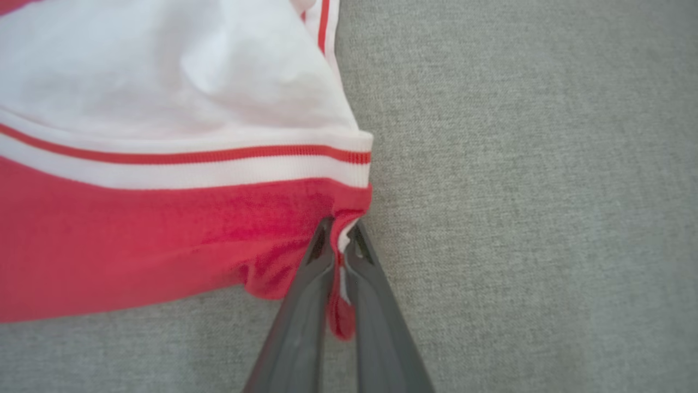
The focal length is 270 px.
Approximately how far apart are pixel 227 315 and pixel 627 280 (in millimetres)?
153

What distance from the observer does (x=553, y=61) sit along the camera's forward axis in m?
0.119

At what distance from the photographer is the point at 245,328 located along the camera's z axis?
3.68 inches

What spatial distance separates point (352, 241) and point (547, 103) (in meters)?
0.105

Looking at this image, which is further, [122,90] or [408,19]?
[408,19]

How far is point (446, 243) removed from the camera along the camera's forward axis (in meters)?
0.099

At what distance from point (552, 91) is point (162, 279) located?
0.176 metres

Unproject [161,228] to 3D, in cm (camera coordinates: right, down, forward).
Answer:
(-6.9, 0.5, 9.6)

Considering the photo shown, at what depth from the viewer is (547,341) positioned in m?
0.094

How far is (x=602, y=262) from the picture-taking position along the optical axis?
0.100 m

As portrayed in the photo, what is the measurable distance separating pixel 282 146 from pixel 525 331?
11.3 cm

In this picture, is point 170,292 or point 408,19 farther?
point 408,19

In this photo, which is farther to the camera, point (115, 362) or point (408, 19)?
point (408, 19)

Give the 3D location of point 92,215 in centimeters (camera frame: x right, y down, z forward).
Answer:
(-9.6, 0.0, 9.5)

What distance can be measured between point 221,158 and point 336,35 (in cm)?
7.4

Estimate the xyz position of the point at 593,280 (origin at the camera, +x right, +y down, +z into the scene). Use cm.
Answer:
(9.3, 2.5, 9.8)

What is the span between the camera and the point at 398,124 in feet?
0.354

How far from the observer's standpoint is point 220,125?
0.338 ft

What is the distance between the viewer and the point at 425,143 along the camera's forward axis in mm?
107

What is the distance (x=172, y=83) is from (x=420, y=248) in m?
0.113

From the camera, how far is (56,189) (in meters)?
0.096
